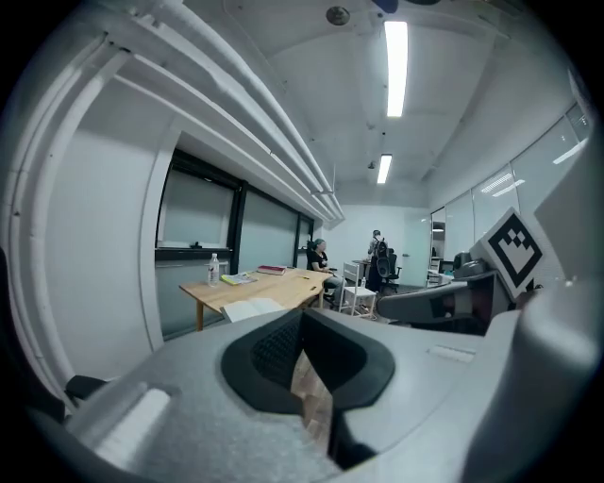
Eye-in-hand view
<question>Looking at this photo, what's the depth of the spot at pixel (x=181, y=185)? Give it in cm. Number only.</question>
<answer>102.0</answer>
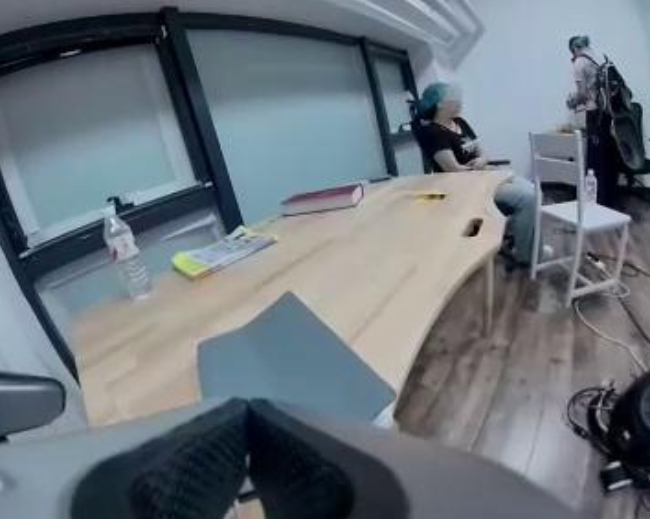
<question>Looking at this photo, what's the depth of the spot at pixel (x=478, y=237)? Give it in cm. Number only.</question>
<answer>54.0</answer>
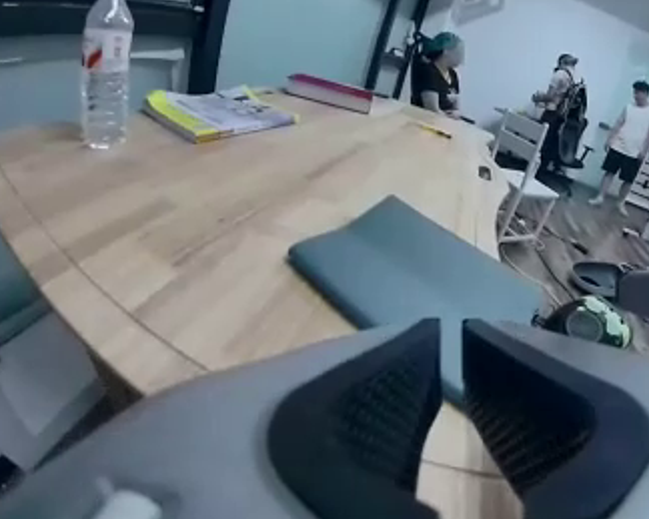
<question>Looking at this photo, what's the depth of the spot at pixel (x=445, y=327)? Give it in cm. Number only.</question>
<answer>24.8</answer>
